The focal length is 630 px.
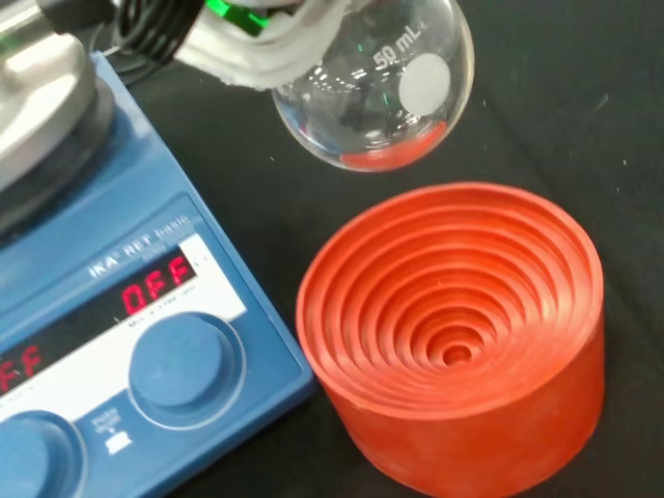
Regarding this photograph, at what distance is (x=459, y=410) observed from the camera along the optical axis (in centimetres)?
17.5

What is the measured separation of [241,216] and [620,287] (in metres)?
0.187

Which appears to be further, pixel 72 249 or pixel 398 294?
pixel 72 249

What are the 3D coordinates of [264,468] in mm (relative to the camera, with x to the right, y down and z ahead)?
(-26, 80, 233)

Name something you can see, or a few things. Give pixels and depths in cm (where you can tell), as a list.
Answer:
- red ribbed stand [457, 343]: 23.4 cm
- round-bottom flask [379, 87]

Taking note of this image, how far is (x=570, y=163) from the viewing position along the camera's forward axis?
29.7 centimetres

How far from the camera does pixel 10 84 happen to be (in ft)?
0.949

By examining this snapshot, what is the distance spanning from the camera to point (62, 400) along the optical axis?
0.744 ft

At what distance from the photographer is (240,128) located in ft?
1.309

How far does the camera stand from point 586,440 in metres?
0.207

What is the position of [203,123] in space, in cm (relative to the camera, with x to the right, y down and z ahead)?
(-8.5, -8.2, 41.3)

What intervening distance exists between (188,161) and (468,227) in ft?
0.711

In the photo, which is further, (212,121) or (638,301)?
(212,121)

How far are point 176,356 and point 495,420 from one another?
10.9 centimetres

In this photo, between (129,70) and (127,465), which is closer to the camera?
(127,465)

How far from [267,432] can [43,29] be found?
0.203 meters

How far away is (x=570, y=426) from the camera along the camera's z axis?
192 mm

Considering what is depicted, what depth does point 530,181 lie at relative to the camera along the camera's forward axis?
0.973 feet
